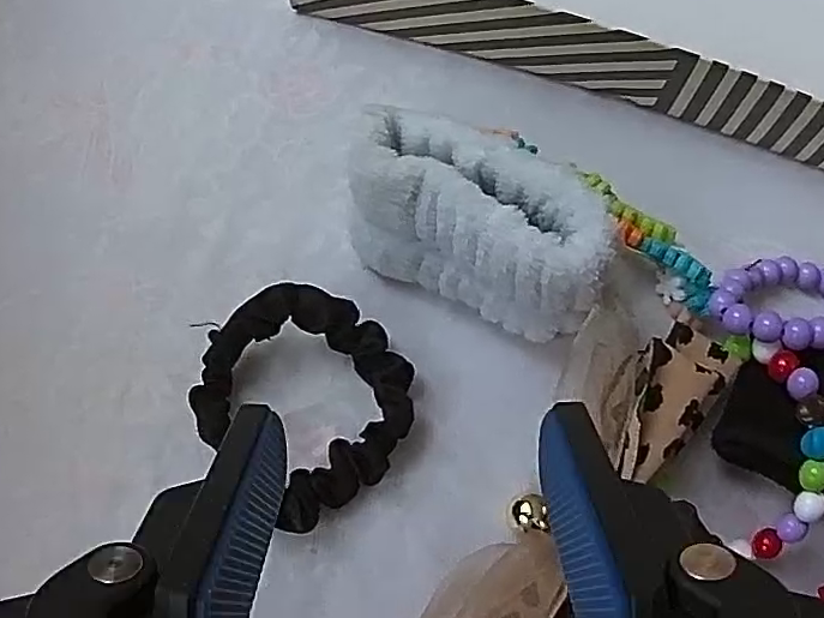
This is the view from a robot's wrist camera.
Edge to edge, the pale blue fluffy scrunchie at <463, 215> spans 4.8 centimeters.
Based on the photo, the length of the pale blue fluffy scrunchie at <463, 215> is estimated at 7.4 centimeters.
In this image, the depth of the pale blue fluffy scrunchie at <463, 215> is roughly 19.4 centimeters.
